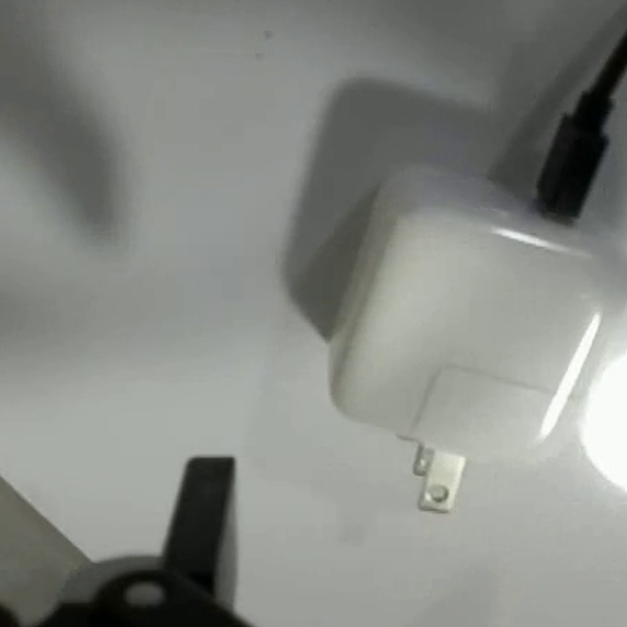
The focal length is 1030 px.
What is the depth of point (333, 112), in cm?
19.2
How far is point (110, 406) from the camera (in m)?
0.223
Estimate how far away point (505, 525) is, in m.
0.233
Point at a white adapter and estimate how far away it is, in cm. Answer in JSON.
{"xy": [486, 289], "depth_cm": 17.7}
